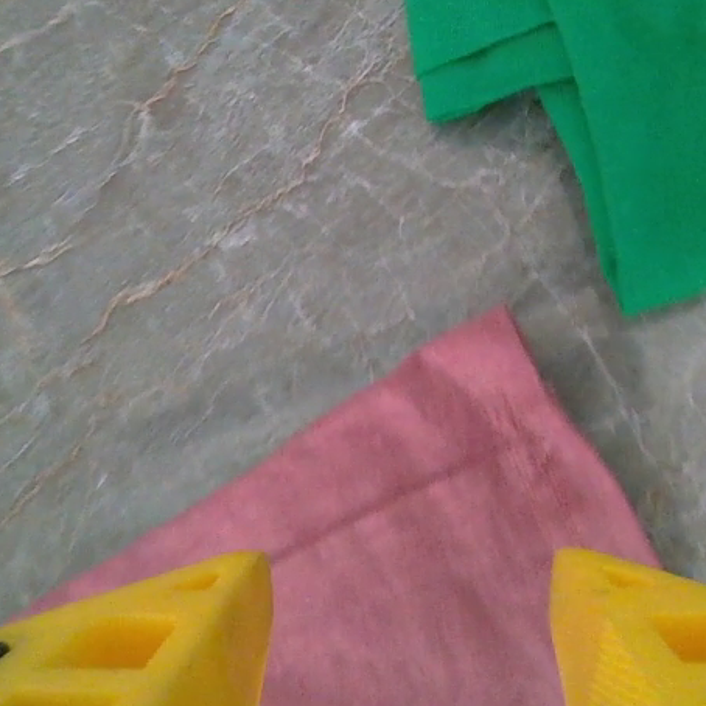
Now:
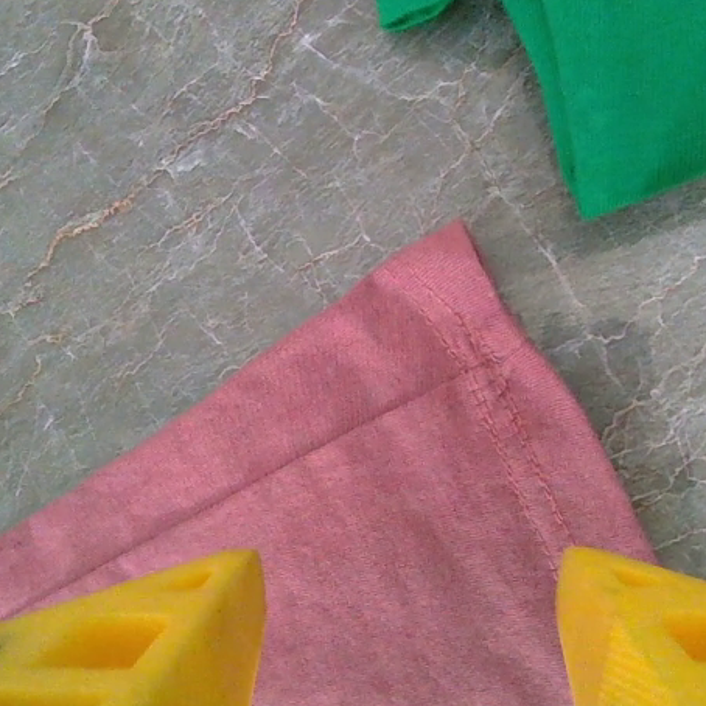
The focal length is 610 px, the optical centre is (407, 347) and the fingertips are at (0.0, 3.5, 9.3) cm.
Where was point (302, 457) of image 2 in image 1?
[350, 524]
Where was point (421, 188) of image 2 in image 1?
[464, 269]
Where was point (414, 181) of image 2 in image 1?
[457, 262]
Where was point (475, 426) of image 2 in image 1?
[517, 499]
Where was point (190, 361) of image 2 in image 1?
[241, 427]
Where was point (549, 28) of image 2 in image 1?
[592, 141]
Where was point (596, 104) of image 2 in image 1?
[637, 215]
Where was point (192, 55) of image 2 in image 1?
[243, 137]
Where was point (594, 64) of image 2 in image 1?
[635, 178]
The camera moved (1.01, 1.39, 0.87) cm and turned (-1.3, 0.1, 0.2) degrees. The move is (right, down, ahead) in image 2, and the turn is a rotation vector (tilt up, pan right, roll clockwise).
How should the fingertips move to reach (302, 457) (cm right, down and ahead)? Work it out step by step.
In image 1: (350, 524)
Lens distortion: small
With the camera's turn undone = (350, 524) rotated by (1.3, -0.1, -0.2) degrees = (350, 509)
Disparity in y = 509 − 457 = 52 px
Pixels from centre = 509 − 347 = 162 px
Depth = (focal length × move down − pixels from centre × move ahead) / disparity = (610 × 1.39 − 162 × 0.87) / 52 = (847.9 − 140.94) / 52 = 706.96 / 52 = 13.6 cm
Right of the camera = (x − centre x) × depth / focal length = (302 − 407) × 13.6 / 610 = -2.3 cm
Down from the camera = (y − centre y) × depth / focal length = (457 − 347) × 13.6 / 610 = 2.5 cm
From the fingertips = (right, down, depth) − fingertips = (-2.3, 2.5, 13.6) − (0.0, 3.5, 9.3) = (-2.3, -1.0, 4.3) cm
Would the fingertips close on that exact spot? no
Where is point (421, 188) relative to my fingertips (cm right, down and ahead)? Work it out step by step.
In image 1: (464, 269)
Lens distortion: small
With the camera's turn undone = (464, 269) rotated by (1.3, -0.1, -0.2) degrees = (463, 255)
Disparity in y = 255 − 188 = 67 px
Pixels from centre = 255 − 347 = -92 px
Depth = (focal length × move down − pixels from centre × move ahead) / disparity = (610 × 1.39 − (-92) × 0.87) / 67 = (847.9 − (-80.04)) / 67 = 927.94 / 67 = 13.8 cm
Right of the camera = (x − centre x) × depth / focal length = (421 − 407) × 13.8 / 610 = 0.3 cm
Down from the camera = (y − centre y) × depth / focal length = (188 − 347) × 13.8 / 610 = -3.6 cm
From the fingertips = (right, down, depth) − fingertips = (0.3, -3.6, 13.8) − (0.0, 3.5, 9.3) = (0.3, -7.1, 4.5) cm
Would the fingertips close on that exact spot? no
